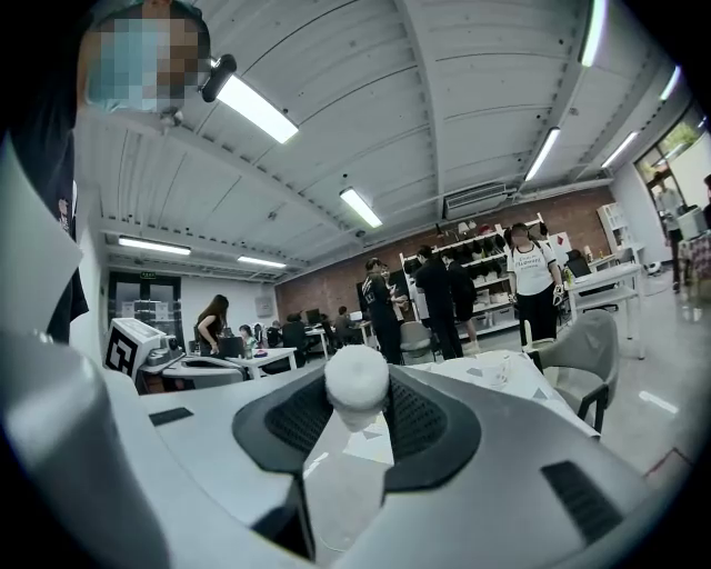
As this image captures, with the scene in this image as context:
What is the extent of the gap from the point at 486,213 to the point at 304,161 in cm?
387.6

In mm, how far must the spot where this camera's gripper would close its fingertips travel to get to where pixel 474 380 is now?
803

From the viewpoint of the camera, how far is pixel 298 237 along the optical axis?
365.3cm

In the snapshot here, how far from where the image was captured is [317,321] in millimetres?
4624

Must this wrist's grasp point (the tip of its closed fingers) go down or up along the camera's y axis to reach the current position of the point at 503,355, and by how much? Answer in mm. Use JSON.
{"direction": "down", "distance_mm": 326}

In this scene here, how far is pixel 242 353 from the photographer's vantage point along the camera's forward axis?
1552mm

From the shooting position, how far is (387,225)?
3.99 meters

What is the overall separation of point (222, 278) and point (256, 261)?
77.84 inches

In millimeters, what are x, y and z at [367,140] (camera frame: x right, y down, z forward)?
(117, -1709, 1638)

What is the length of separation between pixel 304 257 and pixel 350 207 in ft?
7.87

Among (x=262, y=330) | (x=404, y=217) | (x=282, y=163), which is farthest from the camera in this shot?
(x=404, y=217)

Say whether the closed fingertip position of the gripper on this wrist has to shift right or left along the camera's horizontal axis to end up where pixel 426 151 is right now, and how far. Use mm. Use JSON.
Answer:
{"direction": "right", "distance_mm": 967}

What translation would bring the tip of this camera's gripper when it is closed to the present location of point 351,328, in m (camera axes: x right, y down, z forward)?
(-0.116, 0.902, 3.437)

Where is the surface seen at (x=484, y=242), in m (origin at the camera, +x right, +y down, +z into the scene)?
(2.425, -0.786, 2.697)

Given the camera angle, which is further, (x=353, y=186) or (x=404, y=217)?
(x=404, y=217)

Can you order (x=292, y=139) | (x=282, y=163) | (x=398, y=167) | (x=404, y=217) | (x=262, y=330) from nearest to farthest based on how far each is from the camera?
(x=292, y=139), (x=282, y=163), (x=398, y=167), (x=262, y=330), (x=404, y=217)

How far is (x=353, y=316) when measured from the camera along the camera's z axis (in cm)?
415.9

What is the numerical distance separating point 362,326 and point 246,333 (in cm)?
246.3

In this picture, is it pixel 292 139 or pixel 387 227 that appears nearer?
pixel 292 139

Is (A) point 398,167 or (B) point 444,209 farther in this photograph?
(B) point 444,209

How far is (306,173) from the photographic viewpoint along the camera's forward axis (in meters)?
1.98

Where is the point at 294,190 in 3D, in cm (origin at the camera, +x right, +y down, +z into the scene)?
(-93.0, -139.7, 223.3)

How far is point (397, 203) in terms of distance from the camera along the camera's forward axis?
315.2cm

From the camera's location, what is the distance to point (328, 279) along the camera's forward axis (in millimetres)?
4894

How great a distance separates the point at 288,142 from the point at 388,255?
3.28 m

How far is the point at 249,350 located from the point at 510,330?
4120 millimetres

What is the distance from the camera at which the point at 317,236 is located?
382.6 centimetres
